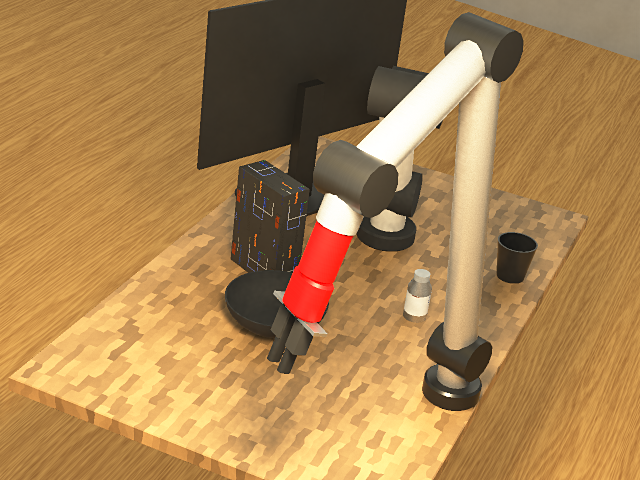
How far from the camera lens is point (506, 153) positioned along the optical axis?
4.730 metres

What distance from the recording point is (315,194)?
108.74 inches

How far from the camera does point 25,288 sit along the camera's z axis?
11.677 ft

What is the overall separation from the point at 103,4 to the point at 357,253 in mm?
3405

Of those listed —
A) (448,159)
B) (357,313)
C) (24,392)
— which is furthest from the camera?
(448,159)

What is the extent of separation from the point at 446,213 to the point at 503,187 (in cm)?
174.4

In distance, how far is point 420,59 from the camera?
5.481 m

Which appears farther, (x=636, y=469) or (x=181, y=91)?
(x=181, y=91)

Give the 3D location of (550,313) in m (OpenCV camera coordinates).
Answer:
(0.698, 0.223, 3.766)

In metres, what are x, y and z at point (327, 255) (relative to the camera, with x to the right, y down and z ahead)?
(0.010, 0.021, 1.658)

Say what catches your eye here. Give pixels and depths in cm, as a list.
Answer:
- box [268,219]: 236.4 cm
- cup [514,256]: 250.0 cm

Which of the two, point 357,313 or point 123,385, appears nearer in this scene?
point 123,385

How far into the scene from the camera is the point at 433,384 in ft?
7.048

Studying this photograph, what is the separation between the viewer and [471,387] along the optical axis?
2153 mm

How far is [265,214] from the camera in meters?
2.367

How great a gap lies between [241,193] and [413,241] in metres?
0.422

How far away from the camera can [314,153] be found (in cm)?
269.8

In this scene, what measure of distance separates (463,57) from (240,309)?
30.79 inches
